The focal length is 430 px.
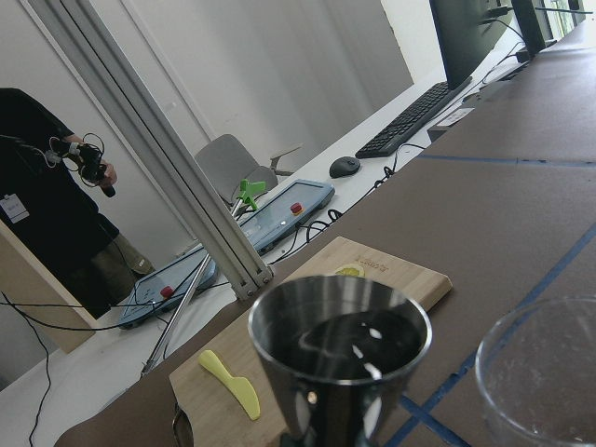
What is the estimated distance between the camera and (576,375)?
7.29 inches

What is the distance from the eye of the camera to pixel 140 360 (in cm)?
94.2

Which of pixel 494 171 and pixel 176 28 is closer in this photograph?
pixel 494 171

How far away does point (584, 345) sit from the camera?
179 millimetres

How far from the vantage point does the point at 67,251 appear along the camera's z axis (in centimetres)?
147.4

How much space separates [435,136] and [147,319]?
835mm

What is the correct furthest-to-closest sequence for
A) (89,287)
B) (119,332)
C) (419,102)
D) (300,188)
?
(89,287)
(419,102)
(300,188)
(119,332)

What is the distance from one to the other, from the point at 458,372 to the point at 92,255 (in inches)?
55.53

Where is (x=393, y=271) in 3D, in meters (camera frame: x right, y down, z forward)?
(0.119, 0.057, 0.542)

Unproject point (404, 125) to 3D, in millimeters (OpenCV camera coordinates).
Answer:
(311, -295, 1268)

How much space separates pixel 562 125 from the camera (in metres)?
0.66

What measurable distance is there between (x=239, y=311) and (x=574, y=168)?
508 mm

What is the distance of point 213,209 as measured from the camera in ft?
2.12

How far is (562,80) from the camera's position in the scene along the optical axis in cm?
79.1

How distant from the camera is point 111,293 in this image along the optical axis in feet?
5.06

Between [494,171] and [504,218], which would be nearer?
[504,218]

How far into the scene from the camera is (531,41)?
1008mm

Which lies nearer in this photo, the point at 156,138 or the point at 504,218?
the point at 504,218

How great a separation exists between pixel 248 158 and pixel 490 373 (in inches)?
84.85

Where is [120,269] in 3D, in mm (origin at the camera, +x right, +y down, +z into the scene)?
(-642, 158, 1566)

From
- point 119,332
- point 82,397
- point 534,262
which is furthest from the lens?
point 119,332

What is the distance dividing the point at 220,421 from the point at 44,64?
2269 millimetres

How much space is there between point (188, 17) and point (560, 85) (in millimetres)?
2153
